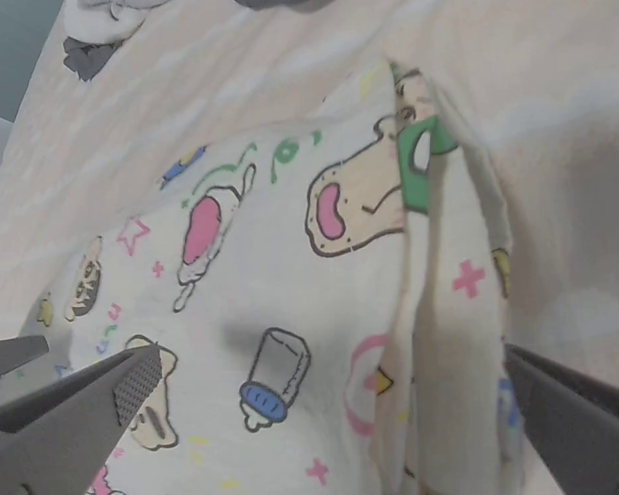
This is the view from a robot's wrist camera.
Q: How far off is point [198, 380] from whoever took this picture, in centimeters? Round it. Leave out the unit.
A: 12
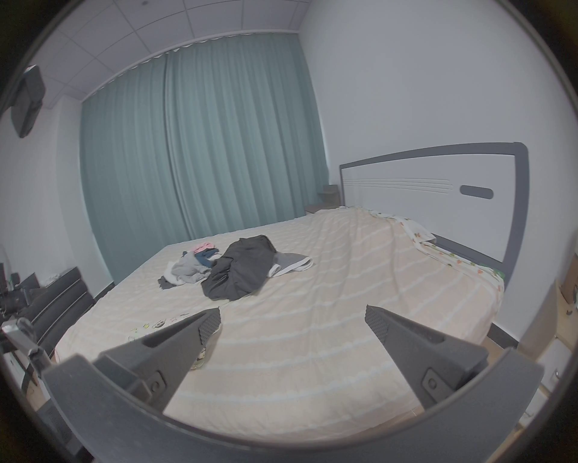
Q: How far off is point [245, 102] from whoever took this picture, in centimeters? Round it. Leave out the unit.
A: 138
